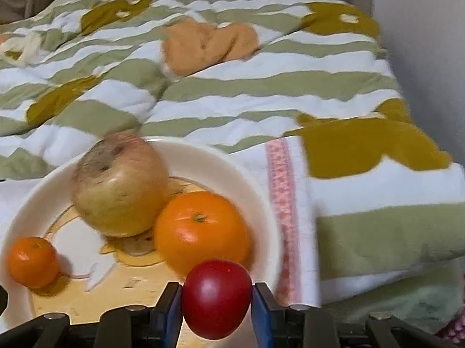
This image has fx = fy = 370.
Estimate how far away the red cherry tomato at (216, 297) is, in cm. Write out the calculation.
Real size: about 3.0 cm
Edge pixels: (214, 339), (218, 259)
Apparent size = sqrt((218 - 214)^2 + (339 - 259)^2) = 80 px
Distance = focal length * real size / apparent size = 370 * 3.0 / 80 = 13.9 cm
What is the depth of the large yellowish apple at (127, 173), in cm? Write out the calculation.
Real size: about 6.6 cm
Edge pixels: (94, 229), (146, 142)
Apparent size = sqrt((146 - 94)^2 + (229 - 142)^2) = 101 px
Distance = focal length * real size / apparent size = 370 * 6.6 / 101 = 24.2 cm
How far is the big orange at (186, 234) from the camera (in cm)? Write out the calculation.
Real size: about 5.7 cm
Edge pixels: (155, 240), (245, 223)
Apparent size = sqrt((245 - 155)^2 + (240 - 223)^2) = 92 px
Distance = focal length * real size / apparent size = 370 * 5.7 / 92 = 22.9 cm
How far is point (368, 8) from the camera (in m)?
1.056
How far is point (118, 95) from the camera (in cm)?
65.4
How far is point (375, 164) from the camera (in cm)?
40.2
